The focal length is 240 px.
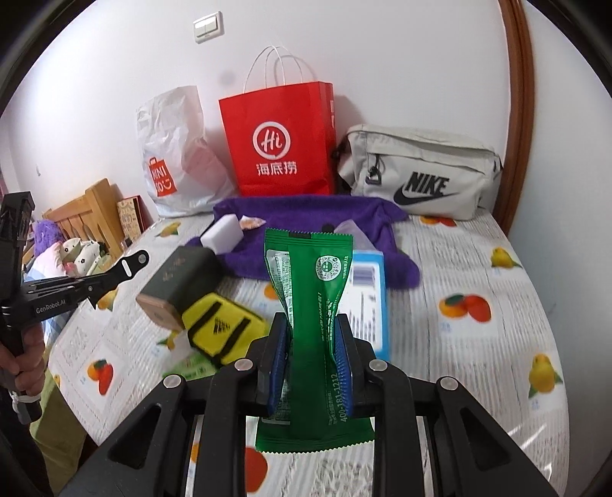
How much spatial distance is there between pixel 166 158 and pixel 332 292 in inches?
20.27

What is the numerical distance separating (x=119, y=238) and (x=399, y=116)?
1.162 meters

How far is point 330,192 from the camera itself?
1.663 ft

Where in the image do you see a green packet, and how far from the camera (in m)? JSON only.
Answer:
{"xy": [312, 275], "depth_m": 0.125}

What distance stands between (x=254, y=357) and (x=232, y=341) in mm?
170

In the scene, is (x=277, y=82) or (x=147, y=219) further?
(x=147, y=219)

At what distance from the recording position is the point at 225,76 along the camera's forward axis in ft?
1.489

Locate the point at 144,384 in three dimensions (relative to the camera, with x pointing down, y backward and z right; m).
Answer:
(0.163, -0.220, -0.218)

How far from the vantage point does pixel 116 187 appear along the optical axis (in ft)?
2.440

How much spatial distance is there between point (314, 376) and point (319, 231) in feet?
1.167

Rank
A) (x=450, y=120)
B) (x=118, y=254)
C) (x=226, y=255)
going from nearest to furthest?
1. (x=226, y=255)
2. (x=450, y=120)
3. (x=118, y=254)

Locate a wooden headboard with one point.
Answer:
(92,214)

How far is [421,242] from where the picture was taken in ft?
1.294

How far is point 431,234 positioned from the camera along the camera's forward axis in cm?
41.3

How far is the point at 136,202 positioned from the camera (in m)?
0.752

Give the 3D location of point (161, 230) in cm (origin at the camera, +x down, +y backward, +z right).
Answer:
(-7.8, -52.3, -39.0)

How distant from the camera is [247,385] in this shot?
0.070m

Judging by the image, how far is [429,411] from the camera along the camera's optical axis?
0.060 metres

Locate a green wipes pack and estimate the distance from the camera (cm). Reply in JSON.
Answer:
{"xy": [191, 369], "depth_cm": 21.3}

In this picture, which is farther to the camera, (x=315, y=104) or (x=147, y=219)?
(x=147, y=219)
